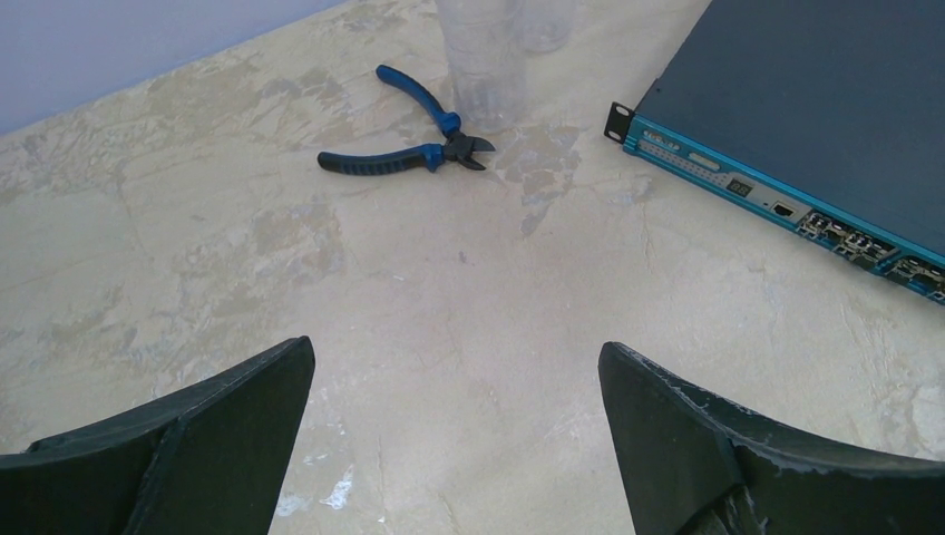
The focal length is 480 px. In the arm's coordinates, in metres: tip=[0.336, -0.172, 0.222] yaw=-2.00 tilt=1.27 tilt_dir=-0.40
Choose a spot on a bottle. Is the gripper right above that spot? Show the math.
Bottle: at (480, 28)
Where the gripper would land: (491, 429)
Gap right in the picture: about 0.001 m
Gap up in the picture: about 0.249 m
Picture right, in the arm's axes = (cos(yaw), sin(yaw)) = (cos(-2.00), sin(-2.00)) = (-0.416, -0.909)
Picture up, in the arm's axes = (-sin(yaw), cos(yaw)) = (0.909, -0.416)
Move = gap right * picture right + gap up * picture up = 0.001 * (-0.416, -0.909) + 0.249 * (0.909, -0.416) = (0.226, -0.104) m
Target = tip + move = (0.336, -0.172) + (0.226, -0.104) = (0.562, -0.276) m
Distance to move = sqrt(0.226^2 + (-0.104)^2) = 0.249 m
Lined up (within 0.02 m)? 0.249 >= 0.02, so no
